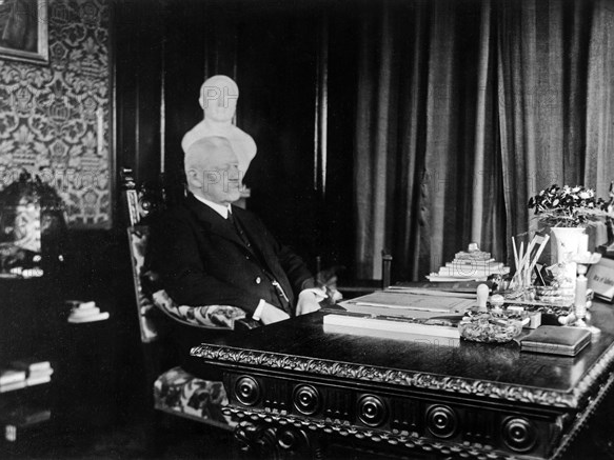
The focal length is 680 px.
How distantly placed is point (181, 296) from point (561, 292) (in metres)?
1.84

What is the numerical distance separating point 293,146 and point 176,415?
1.81 meters

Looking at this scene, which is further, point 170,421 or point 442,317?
point 170,421

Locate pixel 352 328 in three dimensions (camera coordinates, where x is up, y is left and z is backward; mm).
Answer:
(-295, -135, -2016)

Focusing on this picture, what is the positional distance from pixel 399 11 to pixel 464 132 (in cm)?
78

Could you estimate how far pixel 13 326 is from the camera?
3140mm

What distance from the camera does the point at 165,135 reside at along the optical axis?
3.81 metres

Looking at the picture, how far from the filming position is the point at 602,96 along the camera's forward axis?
2.90 metres

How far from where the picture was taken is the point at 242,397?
1828mm

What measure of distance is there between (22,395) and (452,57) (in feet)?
8.69

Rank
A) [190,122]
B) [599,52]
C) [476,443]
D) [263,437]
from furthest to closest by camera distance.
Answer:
[190,122]
[599,52]
[263,437]
[476,443]

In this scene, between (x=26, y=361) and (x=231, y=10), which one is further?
(x=231, y=10)

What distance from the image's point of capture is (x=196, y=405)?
2947mm

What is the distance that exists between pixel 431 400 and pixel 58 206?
2424 millimetres

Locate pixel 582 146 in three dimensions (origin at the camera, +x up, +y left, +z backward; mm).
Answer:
(358, -1187, -2911)

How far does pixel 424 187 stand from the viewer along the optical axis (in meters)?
3.56

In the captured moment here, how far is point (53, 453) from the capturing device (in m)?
3.20

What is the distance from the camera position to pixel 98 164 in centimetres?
357

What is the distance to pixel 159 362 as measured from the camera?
3.26 m

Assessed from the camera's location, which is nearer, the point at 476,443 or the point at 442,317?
the point at 476,443

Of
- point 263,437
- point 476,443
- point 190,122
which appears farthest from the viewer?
point 190,122

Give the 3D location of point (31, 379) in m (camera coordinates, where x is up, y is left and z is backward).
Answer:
(-0.71, 1.31, -3.20)

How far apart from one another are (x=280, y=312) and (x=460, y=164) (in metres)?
1.18
